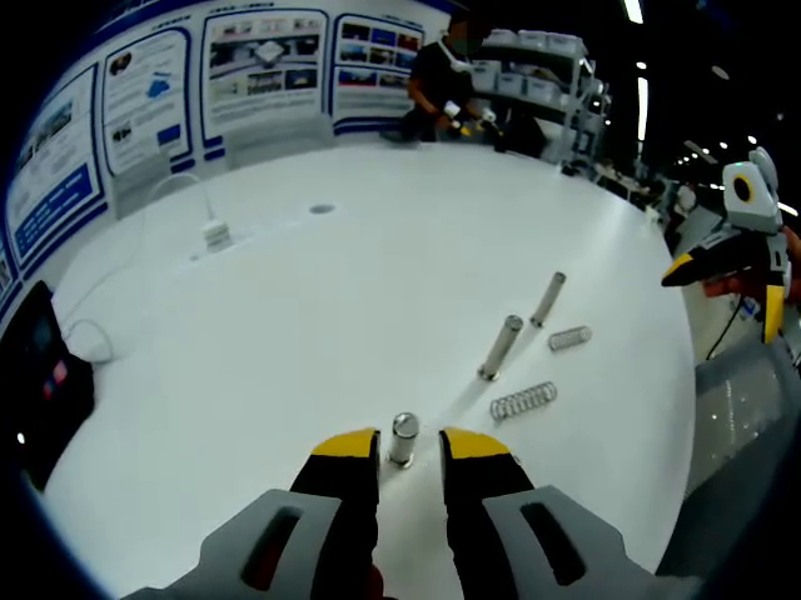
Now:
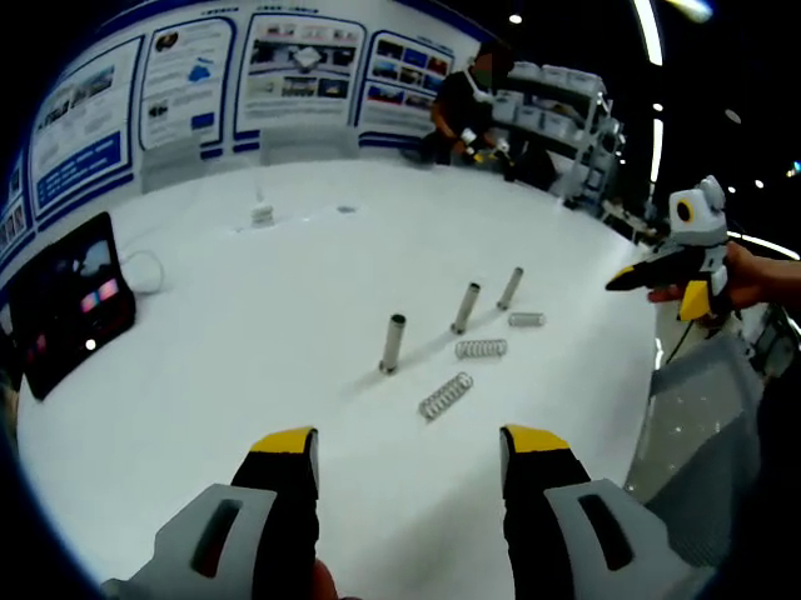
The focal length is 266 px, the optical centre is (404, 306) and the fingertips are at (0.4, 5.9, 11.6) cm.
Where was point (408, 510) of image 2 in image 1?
out of view
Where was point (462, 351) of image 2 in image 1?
[499, 409]
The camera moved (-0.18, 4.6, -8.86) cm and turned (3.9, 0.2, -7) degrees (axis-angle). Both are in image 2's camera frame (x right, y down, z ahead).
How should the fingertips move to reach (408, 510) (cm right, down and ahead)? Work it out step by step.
Match in image 1: out of view, so can't triangulate
Estimated depth ~ 13.3 cm
Right of the camera ~ 0.2 cm
Down from the camera ~ 13.1 cm
From the fingertips = (right, down, depth) - fingertips = (0.2, 13.1, 13.3) - (0.4, 5.9, 11.6) = (-0.2, 7.2, 1.7) cm
Between the fingers? no
